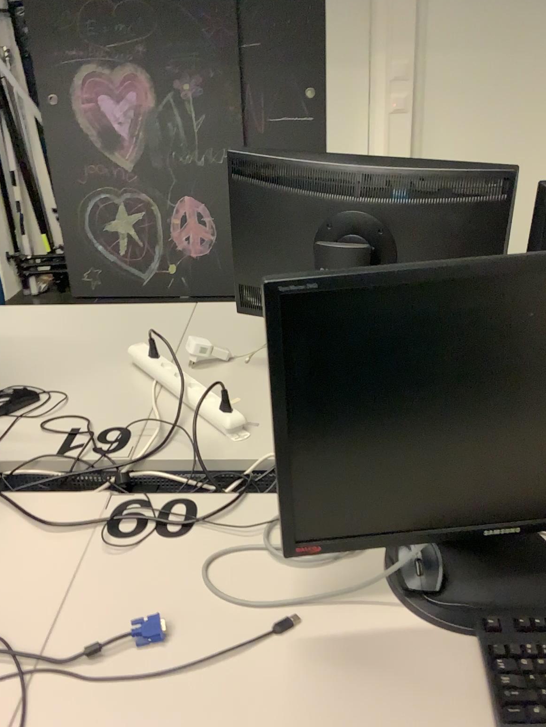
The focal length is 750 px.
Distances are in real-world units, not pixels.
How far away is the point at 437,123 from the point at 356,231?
256 centimetres

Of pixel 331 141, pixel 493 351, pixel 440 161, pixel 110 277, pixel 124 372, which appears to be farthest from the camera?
pixel 110 277

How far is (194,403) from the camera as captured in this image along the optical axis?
4.99ft

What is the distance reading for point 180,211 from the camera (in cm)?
395

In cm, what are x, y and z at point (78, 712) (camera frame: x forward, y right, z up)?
(87, -22, -41)

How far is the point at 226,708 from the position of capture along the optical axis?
0.86 m

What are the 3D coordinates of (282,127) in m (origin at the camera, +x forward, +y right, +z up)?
(3.82, 0.05, 1.21)

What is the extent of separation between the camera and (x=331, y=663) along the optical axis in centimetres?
92

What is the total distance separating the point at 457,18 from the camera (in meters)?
3.48

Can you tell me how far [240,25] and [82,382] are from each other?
101 inches

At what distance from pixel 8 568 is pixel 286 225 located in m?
0.80

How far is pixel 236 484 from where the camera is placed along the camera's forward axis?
1.30 m

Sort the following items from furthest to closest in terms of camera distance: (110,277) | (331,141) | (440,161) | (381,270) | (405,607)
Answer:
(110,277), (331,141), (440,161), (405,607), (381,270)

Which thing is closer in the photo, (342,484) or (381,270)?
(381,270)

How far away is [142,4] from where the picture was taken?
357 centimetres

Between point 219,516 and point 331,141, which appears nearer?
point 219,516

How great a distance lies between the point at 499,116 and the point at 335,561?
123 inches

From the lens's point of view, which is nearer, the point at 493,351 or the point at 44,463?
the point at 493,351

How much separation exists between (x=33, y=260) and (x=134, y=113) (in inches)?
43.1

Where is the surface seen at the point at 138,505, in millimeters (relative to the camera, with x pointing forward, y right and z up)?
(1234, -221, -235)

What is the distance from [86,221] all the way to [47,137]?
48cm

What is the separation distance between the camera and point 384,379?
855 millimetres

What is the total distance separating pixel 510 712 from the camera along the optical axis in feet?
2.67
